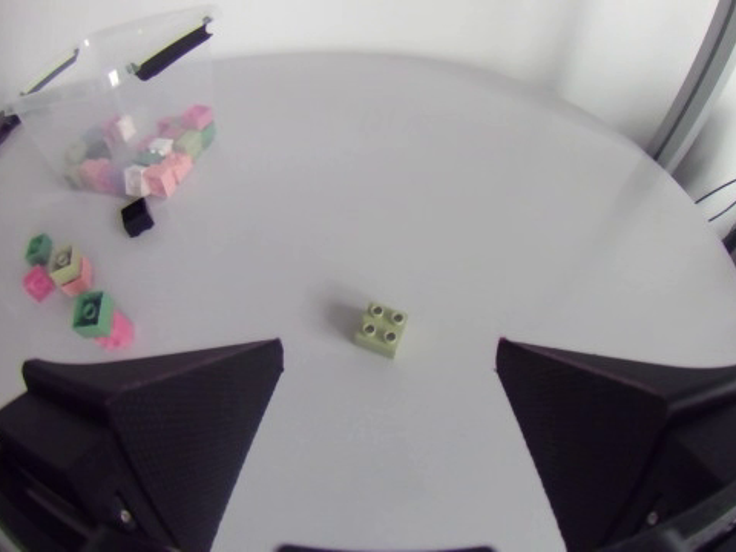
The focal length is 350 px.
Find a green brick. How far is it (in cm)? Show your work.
Location: (379, 335)
Edge pixels: (372, 351), (389, 308)
Apparent size = sqrt((389 - 372)^2 + (351 - 308)^2) = 46 px
Actual size ≈ 3.4 cm
Distance from the camera = focal length * actual size / apparent size = 350 * 3.4 / 46 = 25.9 cm
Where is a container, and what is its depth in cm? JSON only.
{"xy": [117, 114], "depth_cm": 21.3}
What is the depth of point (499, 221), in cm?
35.1
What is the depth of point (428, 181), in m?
0.376
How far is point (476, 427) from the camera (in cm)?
23.0
